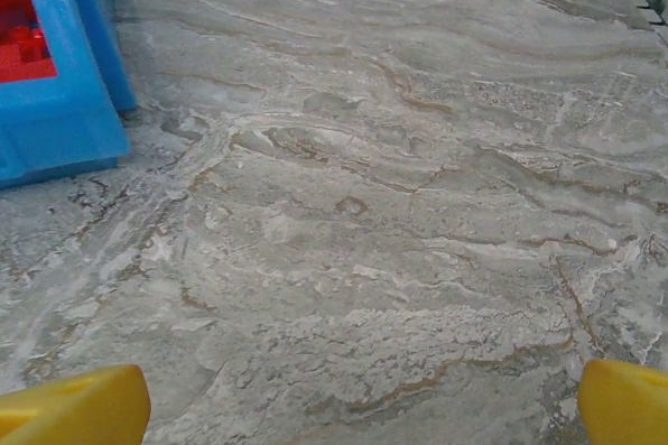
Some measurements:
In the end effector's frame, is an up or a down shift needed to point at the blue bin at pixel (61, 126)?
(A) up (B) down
A
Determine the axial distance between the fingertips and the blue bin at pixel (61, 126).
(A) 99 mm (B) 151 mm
A
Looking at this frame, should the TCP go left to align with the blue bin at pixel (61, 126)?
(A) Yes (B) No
A
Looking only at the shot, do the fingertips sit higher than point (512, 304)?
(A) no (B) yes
A
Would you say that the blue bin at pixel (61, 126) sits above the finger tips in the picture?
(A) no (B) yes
B
